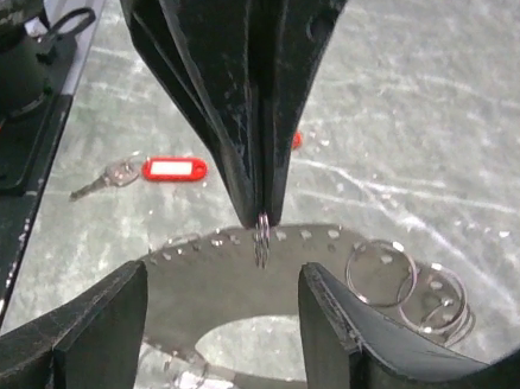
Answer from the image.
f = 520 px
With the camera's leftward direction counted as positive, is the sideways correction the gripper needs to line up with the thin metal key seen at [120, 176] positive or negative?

positive

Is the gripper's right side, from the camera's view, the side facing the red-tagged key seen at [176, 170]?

no

